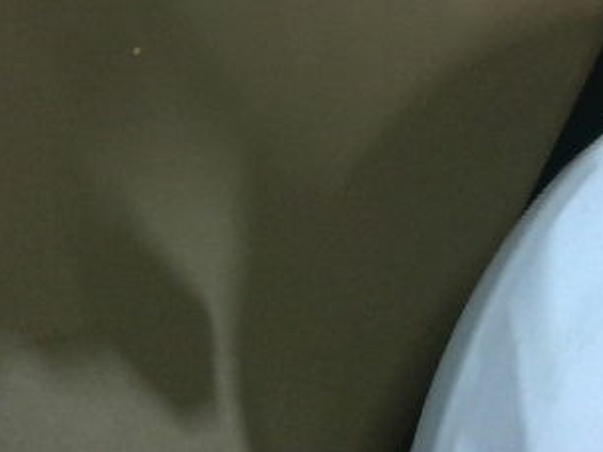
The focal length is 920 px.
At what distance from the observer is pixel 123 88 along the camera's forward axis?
6.36 inches

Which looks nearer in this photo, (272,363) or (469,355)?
(469,355)

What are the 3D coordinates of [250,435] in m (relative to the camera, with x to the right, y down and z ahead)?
(-0.010, 0.042, 0.184)

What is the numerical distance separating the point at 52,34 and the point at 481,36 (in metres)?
0.084

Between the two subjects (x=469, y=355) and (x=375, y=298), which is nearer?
(x=469, y=355)

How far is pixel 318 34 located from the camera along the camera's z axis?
0.567 ft

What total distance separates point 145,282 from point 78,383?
0.022 m

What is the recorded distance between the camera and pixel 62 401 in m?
0.169

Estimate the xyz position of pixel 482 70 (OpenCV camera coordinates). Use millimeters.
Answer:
(37, -32, 188)

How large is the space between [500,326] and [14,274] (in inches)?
3.34

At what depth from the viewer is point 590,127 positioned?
0.192m

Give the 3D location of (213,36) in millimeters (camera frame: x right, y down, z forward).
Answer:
(-16, -34, 166)

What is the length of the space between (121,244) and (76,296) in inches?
0.47

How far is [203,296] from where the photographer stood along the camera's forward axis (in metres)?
0.175

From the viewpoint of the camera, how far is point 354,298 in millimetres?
187

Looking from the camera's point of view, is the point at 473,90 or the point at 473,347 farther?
the point at 473,90

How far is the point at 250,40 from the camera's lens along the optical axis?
0.168 m

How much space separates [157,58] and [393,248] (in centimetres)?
6.1

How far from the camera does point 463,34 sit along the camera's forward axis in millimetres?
184

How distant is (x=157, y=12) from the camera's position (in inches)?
6.33

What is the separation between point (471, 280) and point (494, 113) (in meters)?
0.036
